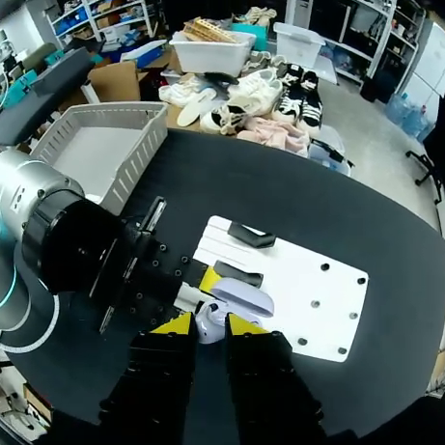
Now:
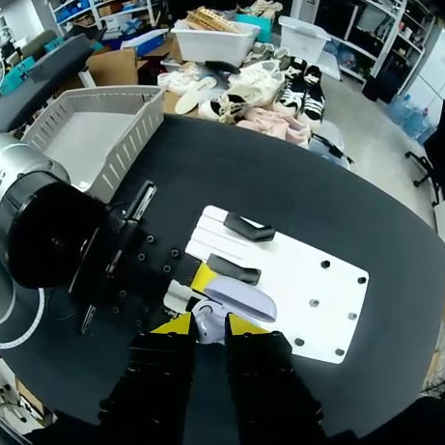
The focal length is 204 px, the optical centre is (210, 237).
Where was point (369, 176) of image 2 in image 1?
[370, 178]
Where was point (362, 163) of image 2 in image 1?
[363, 165]
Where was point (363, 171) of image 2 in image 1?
[364, 173]
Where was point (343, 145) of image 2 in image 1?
[343, 148]
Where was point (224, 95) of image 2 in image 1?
[224, 106]
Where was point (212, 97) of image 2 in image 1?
[213, 108]
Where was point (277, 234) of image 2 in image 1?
[278, 240]
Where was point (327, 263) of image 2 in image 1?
[327, 265]
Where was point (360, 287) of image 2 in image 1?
[360, 287]
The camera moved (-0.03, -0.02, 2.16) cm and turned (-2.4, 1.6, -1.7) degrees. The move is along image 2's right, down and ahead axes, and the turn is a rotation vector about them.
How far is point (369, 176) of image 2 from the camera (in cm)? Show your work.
Match in image 1: (370, 178)
Lens distortion: too large to triangulate
Depth by eye ≈ 121.4 cm
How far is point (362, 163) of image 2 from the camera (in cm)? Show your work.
Match in image 1: (363, 165)
Lens distortion: too large to triangulate
Depth by eye ≈ 124.8 cm
